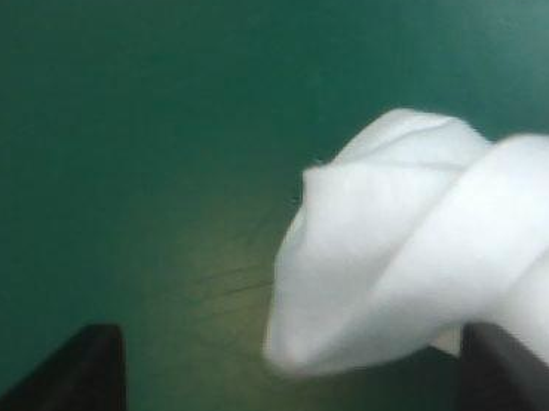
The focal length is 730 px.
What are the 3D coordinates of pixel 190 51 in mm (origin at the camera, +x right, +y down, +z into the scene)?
(-24, -45, 211)

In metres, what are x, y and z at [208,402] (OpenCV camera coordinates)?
(-0.020, 0.059, 0.222)

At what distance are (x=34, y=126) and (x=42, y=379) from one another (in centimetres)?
15.0

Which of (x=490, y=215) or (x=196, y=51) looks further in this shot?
(x=196, y=51)

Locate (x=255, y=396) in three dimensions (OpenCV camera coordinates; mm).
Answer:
(-5, 56, 216)

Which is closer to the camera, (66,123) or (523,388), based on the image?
(523,388)

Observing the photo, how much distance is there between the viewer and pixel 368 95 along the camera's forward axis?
7.68 inches

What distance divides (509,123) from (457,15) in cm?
3.0

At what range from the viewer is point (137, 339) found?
0.228 metres

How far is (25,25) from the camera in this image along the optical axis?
9.05 inches

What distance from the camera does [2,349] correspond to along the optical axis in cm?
24.6

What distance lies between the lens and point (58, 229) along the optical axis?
0.766 ft

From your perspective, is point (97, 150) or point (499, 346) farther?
point (97, 150)

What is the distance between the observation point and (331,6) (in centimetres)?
19.6

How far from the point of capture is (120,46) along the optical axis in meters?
0.219

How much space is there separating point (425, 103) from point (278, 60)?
0.140ft

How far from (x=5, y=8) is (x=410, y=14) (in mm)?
128

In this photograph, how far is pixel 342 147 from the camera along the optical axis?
199mm

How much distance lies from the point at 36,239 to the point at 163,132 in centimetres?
5.7

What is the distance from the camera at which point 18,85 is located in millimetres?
233

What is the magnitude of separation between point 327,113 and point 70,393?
122 millimetres
